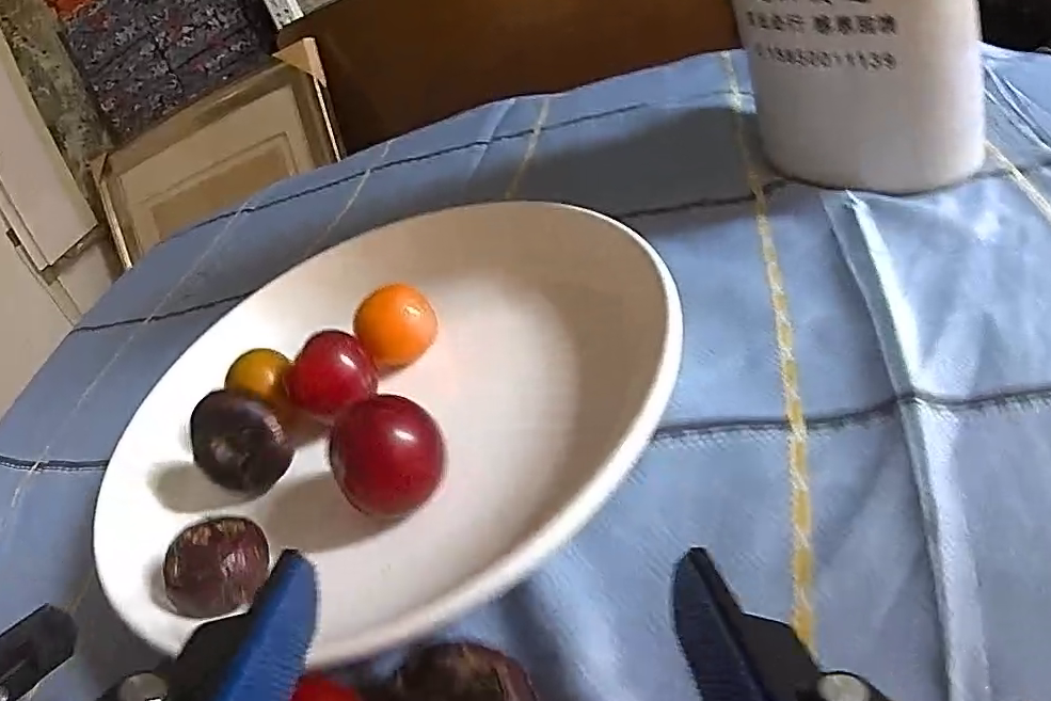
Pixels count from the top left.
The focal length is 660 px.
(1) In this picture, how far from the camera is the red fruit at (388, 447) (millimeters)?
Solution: About 213 mm.
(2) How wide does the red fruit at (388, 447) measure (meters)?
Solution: Something like 0.038 m.
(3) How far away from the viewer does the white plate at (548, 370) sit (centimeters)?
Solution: About 26.3 cm.
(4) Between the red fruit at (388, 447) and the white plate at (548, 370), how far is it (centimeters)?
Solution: 8.0 cm or so.
